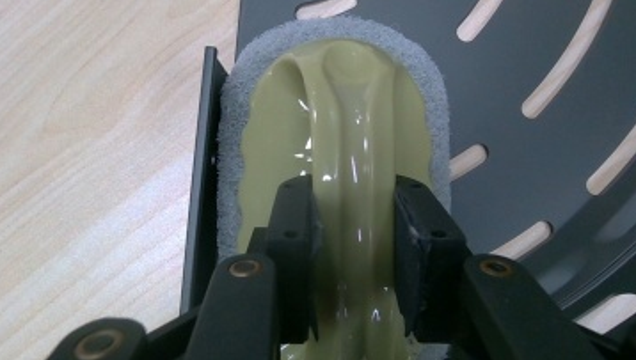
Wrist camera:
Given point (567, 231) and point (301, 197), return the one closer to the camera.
point (301, 197)
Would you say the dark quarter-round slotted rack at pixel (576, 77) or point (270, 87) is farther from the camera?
the dark quarter-round slotted rack at pixel (576, 77)
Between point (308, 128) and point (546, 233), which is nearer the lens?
point (308, 128)
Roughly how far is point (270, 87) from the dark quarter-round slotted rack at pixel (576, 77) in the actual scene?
about 132 mm
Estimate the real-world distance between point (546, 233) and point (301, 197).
about 118 mm
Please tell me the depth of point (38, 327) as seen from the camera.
about 152 mm
